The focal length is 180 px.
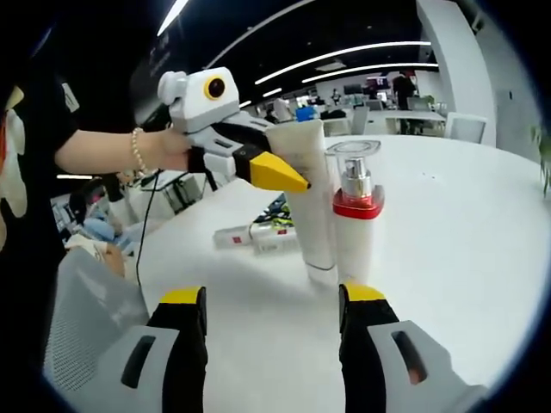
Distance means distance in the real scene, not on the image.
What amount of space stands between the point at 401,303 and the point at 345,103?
576.0 centimetres

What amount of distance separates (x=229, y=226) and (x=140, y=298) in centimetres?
27.1

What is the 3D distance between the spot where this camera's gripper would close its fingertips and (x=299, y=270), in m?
0.128

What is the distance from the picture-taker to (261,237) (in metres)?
0.304

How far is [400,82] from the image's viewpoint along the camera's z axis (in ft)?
7.781

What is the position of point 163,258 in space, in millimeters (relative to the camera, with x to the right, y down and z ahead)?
(-268, 124, 375)

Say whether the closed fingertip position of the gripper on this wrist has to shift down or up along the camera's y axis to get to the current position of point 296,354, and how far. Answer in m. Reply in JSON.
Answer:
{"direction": "down", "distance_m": 0.095}

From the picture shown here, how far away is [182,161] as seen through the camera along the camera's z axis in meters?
0.208

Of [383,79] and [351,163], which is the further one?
[383,79]

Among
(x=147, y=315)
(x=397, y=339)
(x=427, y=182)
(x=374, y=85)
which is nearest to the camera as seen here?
(x=397, y=339)

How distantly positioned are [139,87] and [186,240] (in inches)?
34.25

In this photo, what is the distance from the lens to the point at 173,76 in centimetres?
13.6

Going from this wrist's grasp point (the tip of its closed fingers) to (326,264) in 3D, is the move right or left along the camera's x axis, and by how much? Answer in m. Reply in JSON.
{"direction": "right", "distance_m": 0.049}

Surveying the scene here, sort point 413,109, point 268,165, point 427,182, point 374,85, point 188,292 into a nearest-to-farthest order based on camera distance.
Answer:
point 188,292 → point 268,165 → point 427,182 → point 413,109 → point 374,85

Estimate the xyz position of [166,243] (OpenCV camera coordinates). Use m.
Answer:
(-0.294, 0.100, 0.438)

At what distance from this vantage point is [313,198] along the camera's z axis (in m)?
0.157

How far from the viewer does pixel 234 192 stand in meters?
0.631

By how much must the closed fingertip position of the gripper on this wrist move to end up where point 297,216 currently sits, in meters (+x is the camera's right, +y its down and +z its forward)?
(0.013, -0.047, 0.053)

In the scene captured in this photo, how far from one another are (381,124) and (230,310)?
2.368 metres

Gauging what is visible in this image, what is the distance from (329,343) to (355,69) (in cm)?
605.9

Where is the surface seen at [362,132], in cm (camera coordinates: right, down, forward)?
(99.4, -82.9, 171.8)

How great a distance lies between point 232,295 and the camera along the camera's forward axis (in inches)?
9.35

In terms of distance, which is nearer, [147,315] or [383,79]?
[147,315]

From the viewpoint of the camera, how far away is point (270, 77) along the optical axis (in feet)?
14.728

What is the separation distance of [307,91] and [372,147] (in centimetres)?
578.9

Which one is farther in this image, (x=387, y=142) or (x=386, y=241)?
(x=387, y=142)

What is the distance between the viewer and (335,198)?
13.6 centimetres
